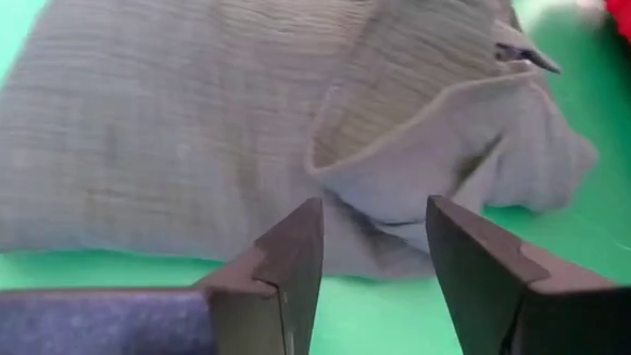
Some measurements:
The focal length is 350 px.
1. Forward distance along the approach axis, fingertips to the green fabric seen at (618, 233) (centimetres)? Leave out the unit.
11.6
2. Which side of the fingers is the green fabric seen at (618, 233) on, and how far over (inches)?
right 7.4
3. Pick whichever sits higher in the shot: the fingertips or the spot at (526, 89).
the spot at (526, 89)
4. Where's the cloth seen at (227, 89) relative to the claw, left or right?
left
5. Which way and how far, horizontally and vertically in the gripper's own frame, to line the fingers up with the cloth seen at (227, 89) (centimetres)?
left 6.5, up 2.7
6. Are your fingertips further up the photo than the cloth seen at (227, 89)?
no
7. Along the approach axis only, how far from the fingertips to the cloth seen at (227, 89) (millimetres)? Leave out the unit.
77
